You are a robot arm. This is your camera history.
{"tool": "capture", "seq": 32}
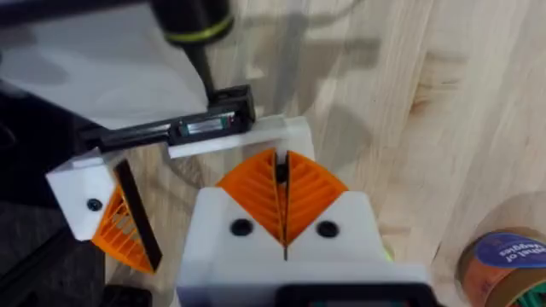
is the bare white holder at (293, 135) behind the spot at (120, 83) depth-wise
yes
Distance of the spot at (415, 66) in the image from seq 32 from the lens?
about 35.0 centimetres
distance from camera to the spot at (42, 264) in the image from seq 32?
about 27.7 centimetres
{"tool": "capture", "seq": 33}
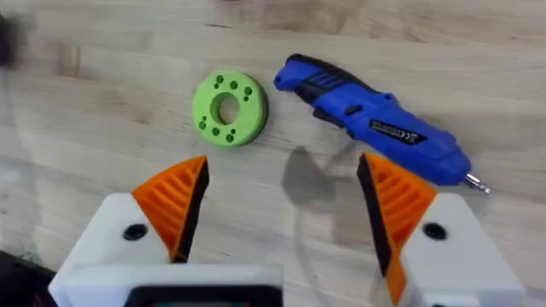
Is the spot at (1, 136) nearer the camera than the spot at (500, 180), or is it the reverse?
the spot at (500, 180)
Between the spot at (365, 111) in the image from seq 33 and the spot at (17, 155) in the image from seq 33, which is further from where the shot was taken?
the spot at (17, 155) in the image from seq 33
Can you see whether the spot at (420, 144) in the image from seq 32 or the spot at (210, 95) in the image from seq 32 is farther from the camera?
the spot at (420, 144) in the image from seq 32
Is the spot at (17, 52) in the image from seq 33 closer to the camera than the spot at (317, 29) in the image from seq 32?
no
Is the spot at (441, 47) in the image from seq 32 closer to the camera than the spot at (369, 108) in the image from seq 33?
no
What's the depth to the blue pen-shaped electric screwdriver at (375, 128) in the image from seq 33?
about 28.7 centimetres
